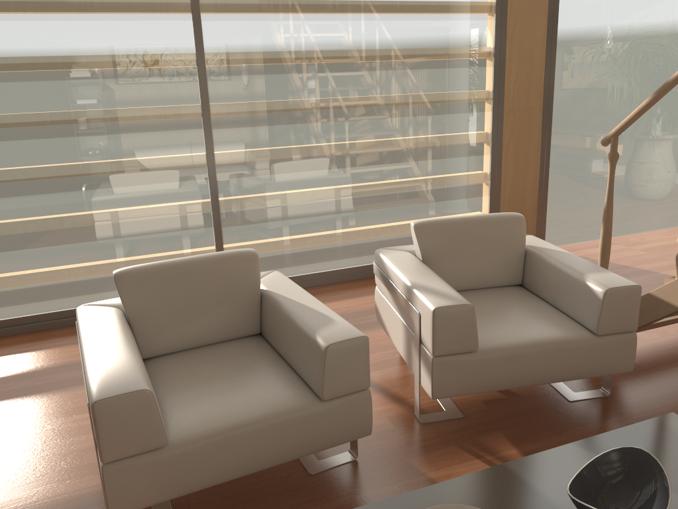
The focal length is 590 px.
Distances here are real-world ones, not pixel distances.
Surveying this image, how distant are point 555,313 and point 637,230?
3.24 metres

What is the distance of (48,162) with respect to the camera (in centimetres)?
345

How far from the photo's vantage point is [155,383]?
6.89 ft

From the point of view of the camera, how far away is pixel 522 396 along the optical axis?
2.66 meters

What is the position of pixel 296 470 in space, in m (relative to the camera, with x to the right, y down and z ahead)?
(-0.16, 0.82, 2.21)

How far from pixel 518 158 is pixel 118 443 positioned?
3.78 m

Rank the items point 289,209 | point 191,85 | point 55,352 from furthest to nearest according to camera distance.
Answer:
point 289,209, point 191,85, point 55,352

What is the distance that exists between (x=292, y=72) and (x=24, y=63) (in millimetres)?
1548

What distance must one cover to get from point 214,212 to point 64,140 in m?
0.97

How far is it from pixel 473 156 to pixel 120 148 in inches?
98.8

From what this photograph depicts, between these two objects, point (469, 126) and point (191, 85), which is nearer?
point (191, 85)

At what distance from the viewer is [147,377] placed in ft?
5.87

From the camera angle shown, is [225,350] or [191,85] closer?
[225,350]

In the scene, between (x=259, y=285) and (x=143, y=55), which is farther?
(x=143, y=55)

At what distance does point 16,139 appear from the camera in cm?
336

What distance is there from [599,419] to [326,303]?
1.88 meters

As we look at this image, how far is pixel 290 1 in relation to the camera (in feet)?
12.1

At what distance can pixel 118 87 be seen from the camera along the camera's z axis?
11.4 feet

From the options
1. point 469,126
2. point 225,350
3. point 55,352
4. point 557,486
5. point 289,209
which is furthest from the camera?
point 469,126

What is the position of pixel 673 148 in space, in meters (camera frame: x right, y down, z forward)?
(2.95, -0.94, 5.17)

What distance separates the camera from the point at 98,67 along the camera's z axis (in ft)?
11.2

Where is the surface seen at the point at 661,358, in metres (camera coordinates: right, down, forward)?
(1.63, 0.52, 2.97)

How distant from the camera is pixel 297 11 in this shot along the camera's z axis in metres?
3.72
